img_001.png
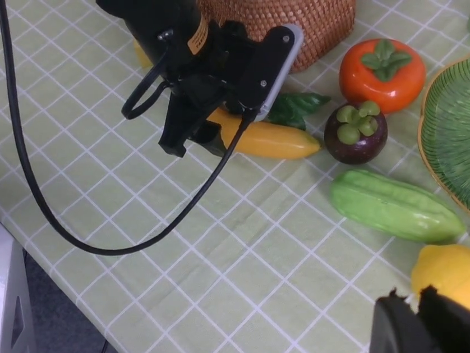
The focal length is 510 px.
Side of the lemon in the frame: right.
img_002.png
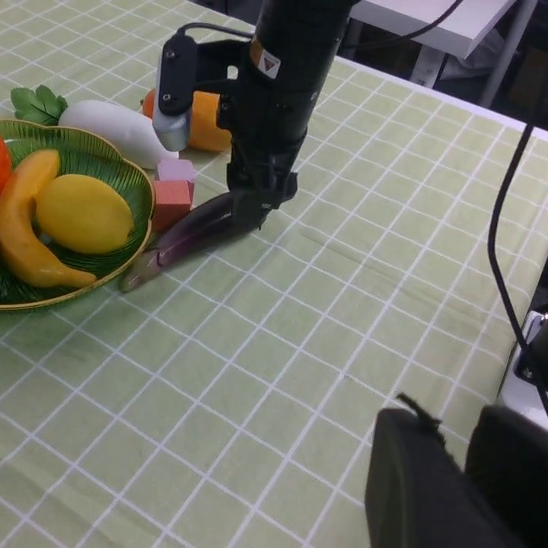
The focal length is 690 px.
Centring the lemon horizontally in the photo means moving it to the right.
